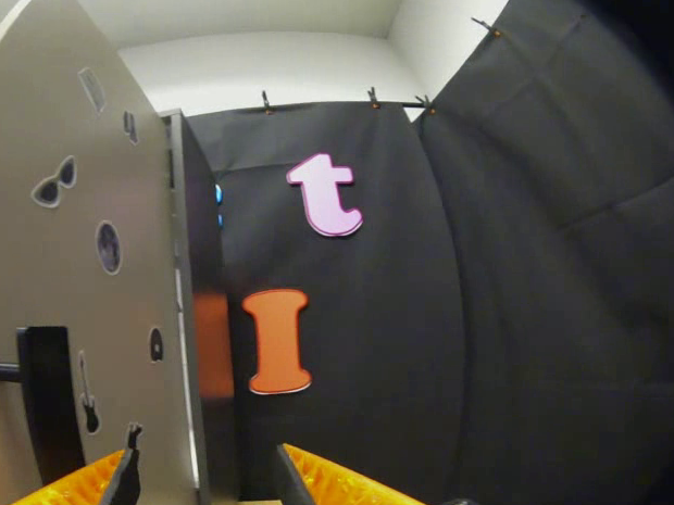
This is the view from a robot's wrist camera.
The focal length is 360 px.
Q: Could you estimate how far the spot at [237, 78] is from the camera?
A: Roughly 126.9 cm.
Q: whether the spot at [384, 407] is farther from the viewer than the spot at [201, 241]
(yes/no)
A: yes
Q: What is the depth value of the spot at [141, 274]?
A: About 24.3 cm from the camera.
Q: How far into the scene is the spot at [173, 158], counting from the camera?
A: I'd say 36.0 cm.
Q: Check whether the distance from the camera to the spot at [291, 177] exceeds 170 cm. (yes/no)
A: no
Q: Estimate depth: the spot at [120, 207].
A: Depth: 21.6 cm.
